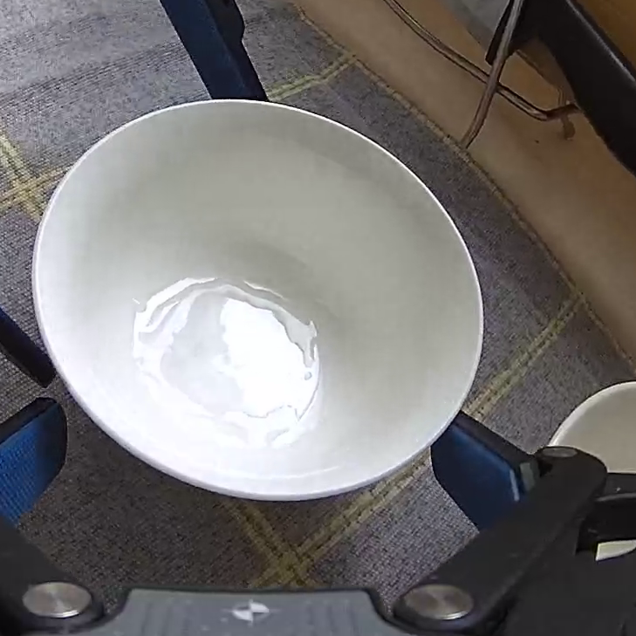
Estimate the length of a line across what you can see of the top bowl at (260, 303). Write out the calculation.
Actual size ≈ 10.0 cm
Edges: (44, 217), (470, 384)
Size in the image = √((470 - 44)² + (384 - 217)²) = 458 px
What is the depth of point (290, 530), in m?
0.17
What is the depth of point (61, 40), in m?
0.25
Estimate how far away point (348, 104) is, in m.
0.27
